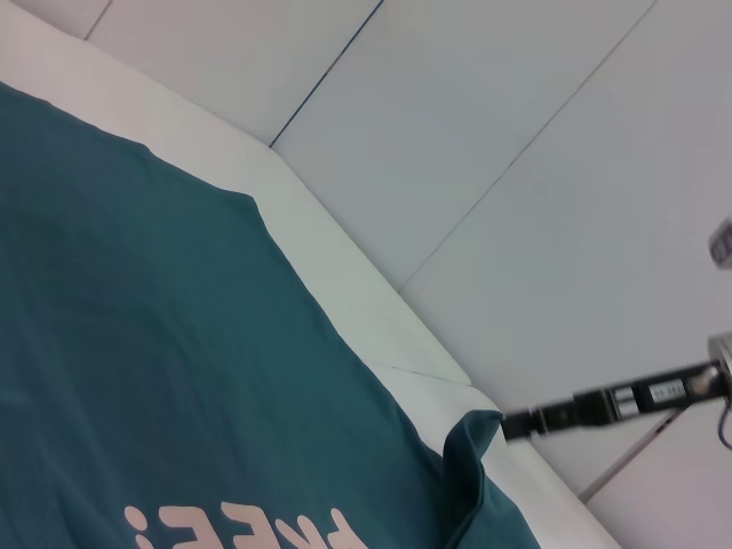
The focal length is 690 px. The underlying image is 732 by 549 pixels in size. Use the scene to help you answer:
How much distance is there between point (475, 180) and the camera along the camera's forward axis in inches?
39.01

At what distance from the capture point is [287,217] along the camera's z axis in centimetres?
93.1

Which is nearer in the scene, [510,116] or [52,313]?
[52,313]

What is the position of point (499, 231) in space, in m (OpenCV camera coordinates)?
(0.194, -0.065, 0.959)

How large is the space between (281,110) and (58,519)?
3.197 feet

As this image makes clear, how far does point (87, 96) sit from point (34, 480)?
0.559 meters

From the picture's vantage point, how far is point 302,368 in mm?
575

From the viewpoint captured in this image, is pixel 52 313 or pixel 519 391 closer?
pixel 52 313

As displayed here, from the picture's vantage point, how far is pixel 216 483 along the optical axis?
381 millimetres

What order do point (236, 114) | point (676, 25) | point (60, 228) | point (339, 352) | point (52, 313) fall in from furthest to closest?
point (236, 114) > point (676, 25) > point (339, 352) > point (60, 228) > point (52, 313)

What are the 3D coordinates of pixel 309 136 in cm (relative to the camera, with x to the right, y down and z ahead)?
(-8.3, -24.2, 118.5)

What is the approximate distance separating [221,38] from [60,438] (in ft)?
2.722

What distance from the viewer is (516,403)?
0.907m

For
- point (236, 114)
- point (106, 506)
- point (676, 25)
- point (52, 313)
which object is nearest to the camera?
point (106, 506)

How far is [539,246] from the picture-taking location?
923mm

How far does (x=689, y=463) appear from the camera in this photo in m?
0.792

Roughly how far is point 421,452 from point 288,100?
2.464 ft

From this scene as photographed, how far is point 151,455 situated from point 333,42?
0.926m

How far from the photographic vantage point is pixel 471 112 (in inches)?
39.59

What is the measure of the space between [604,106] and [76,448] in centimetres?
77.5

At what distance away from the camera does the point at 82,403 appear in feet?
1.169

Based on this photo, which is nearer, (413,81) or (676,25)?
(676,25)

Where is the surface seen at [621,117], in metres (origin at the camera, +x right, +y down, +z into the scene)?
(0.327, -0.202, 0.875)
